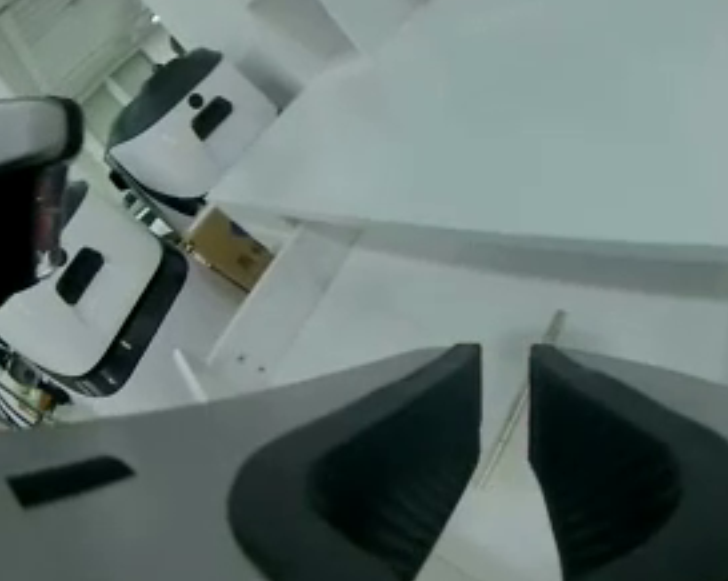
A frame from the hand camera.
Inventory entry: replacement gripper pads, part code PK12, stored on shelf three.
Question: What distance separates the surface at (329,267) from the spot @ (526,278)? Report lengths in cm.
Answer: 31.0

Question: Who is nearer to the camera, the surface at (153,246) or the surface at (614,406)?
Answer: surface at (614,406)

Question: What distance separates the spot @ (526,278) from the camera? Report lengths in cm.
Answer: 37.0

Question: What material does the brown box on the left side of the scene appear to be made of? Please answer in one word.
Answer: Cardboard

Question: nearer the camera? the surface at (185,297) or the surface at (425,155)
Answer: surface at (425,155)

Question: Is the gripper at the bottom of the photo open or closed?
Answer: Partly open

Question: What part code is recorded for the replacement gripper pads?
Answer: The recorded part code is PK12.

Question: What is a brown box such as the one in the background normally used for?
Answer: Storing or shipping items

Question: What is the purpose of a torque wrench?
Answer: A torque wrench is used to tighten a fastener to a specified torque.

